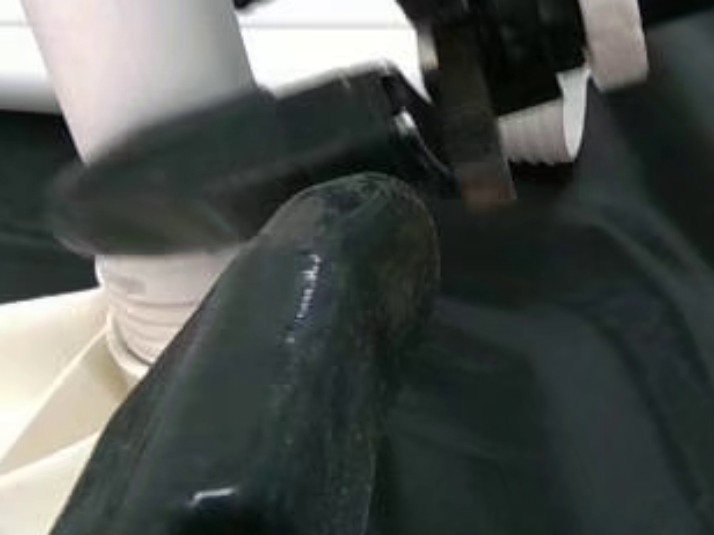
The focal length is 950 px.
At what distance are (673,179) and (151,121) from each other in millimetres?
164

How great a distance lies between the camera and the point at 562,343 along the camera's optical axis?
23.6 centimetres

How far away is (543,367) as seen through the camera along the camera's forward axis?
0.233m

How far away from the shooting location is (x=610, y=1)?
0.506 ft

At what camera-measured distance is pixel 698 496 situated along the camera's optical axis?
20.1 cm

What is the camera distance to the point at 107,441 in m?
0.067

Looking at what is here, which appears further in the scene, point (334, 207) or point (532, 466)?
point (532, 466)

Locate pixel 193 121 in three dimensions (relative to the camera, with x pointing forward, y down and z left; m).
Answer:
(0.169, -0.026, 0.028)

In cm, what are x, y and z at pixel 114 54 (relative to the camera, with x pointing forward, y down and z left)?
(17.2, -3.8, 4.3)

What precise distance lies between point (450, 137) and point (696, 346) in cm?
10.4

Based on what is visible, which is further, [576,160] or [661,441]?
[576,160]

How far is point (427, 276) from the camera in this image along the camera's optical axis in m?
0.099

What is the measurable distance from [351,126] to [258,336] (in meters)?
0.090

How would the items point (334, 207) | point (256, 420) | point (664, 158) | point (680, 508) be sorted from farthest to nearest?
1. point (664, 158)
2. point (680, 508)
3. point (334, 207)
4. point (256, 420)

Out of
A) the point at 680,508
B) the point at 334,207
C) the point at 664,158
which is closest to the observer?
the point at 334,207

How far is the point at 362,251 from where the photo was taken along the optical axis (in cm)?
8.1

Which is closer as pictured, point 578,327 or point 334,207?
point 334,207

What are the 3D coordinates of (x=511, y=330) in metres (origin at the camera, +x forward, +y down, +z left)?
(0.243, 0.016, -0.040)

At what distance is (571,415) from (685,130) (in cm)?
11.9

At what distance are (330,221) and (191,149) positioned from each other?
87 millimetres

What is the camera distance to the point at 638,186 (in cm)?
27.3

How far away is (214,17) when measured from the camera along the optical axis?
17.5 centimetres
